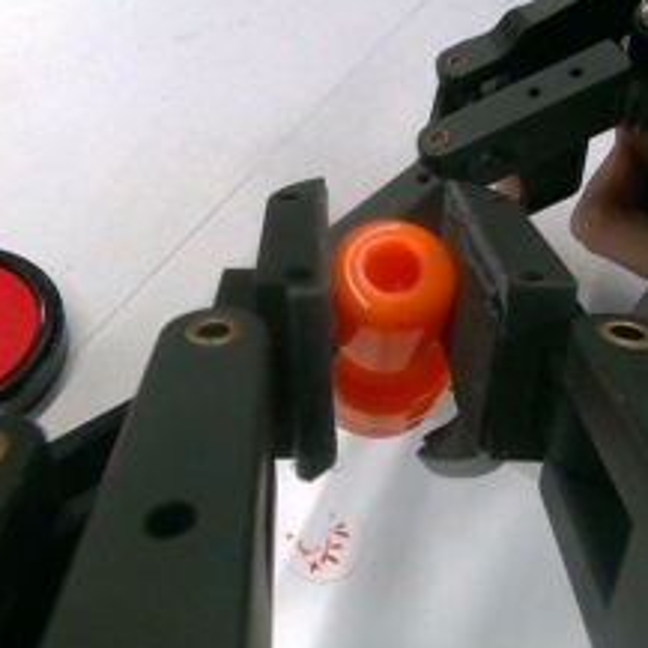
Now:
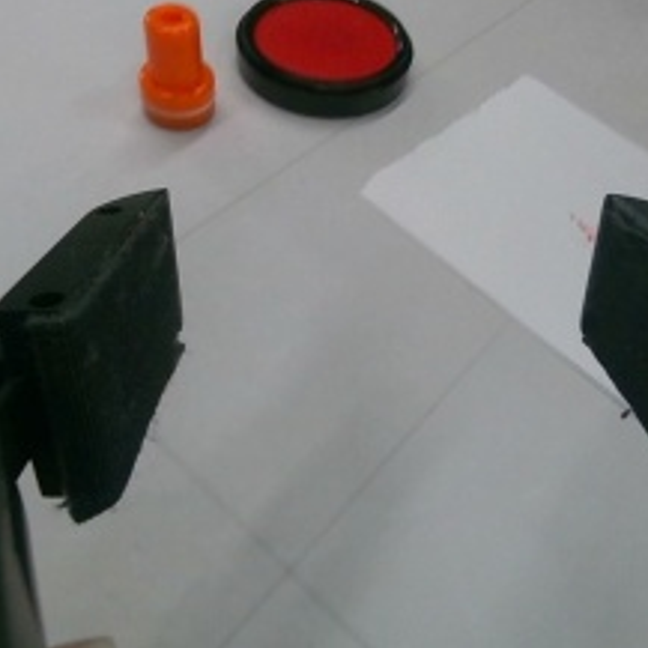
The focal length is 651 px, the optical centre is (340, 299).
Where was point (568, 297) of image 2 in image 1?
out of view
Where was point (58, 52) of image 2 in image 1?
out of view
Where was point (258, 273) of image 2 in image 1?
out of view
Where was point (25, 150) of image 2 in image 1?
out of view
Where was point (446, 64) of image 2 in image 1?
[124, 314]
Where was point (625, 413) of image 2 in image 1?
out of view
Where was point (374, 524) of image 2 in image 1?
out of view
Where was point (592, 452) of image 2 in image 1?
out of view
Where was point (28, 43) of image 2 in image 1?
out of view
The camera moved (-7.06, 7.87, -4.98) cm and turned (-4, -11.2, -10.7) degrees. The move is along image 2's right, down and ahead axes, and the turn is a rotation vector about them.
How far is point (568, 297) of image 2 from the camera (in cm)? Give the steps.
Match in image 1: out of view, so can't triangulate
Estimated depth ≈ 20.4 cm
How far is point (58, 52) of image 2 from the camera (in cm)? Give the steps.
Match in image 1: out of view, so can't triangulate
Estimated depth ≈ 24.6 cm
